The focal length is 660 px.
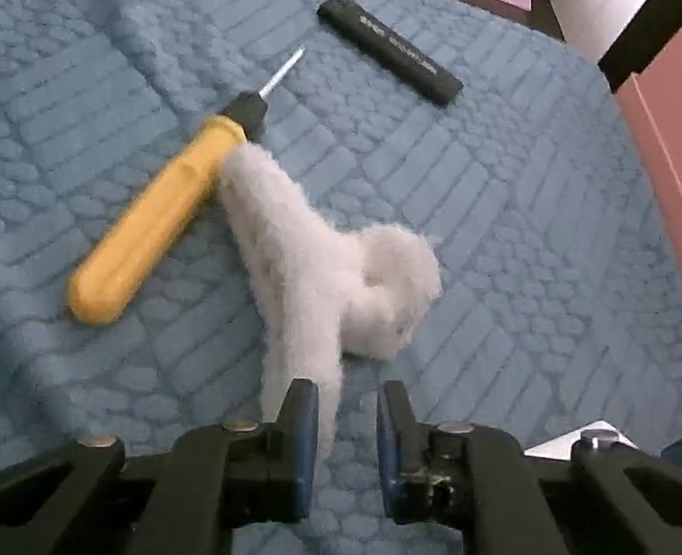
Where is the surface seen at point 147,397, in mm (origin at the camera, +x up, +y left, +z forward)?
(-38, 61, 197)

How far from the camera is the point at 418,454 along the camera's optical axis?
108 millimetres

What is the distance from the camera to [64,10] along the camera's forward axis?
0.871 feet

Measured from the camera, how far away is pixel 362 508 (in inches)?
8.06

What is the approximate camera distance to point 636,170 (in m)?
0.36

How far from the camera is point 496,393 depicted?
9.81 inches

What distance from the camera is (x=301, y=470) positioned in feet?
0.33

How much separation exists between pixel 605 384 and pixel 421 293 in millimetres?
117

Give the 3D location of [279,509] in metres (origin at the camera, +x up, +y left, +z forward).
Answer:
(-0.036, 0.010, 0.098)

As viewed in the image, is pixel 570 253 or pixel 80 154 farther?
pixel 570 253

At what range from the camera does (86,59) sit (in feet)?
0.84

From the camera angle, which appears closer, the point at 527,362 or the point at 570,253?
the point at 527,362

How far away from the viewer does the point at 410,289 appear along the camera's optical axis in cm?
21.3

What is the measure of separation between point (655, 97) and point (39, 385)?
1.261 ft

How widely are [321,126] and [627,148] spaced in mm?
205

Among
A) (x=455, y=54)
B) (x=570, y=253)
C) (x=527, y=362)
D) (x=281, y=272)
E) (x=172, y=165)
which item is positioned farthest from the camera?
(x=455, y=54)

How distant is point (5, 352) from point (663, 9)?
0.43 meters

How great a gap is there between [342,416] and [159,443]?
0.205ft

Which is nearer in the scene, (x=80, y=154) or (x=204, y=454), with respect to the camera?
(x=204, y=454)

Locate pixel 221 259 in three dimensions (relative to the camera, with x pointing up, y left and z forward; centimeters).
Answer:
(0.6, 4.3, 23.3)

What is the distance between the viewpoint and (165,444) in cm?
19.1

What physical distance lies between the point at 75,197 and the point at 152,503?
17.3cm

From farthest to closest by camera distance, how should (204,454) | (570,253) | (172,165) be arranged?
(570,253) > (172,165) > (204,454)
